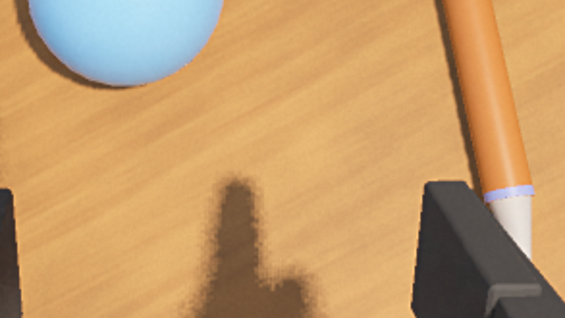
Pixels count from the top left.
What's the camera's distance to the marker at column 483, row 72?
28.1 cm

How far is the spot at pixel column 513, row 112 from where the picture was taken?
28.1 cm

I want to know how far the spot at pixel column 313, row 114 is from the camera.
29.4 cm

